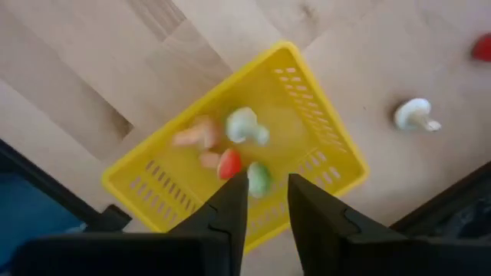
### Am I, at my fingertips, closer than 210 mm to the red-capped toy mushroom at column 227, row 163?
yes

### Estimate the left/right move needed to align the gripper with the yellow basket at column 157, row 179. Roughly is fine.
That's 85 mm left.

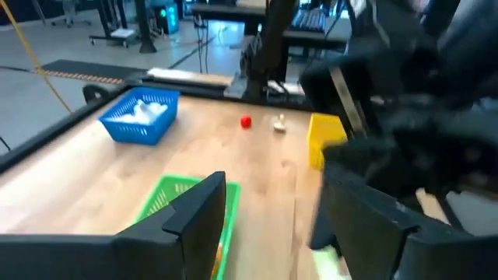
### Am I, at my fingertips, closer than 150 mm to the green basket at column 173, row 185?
no

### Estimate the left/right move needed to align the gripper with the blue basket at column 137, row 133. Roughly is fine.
That's 230 mm left.

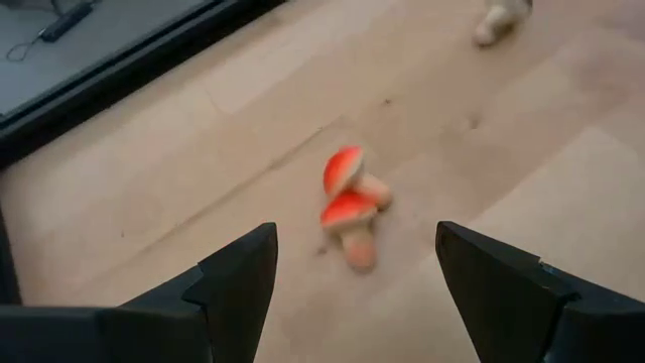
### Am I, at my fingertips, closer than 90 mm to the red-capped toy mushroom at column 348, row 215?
yes

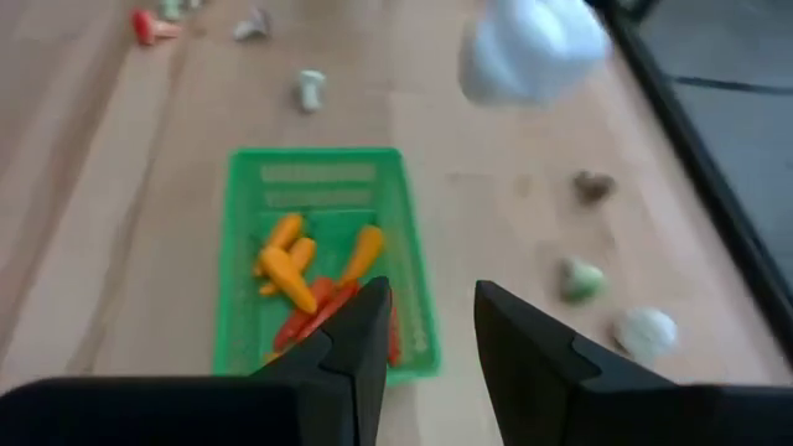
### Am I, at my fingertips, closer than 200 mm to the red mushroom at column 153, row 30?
no

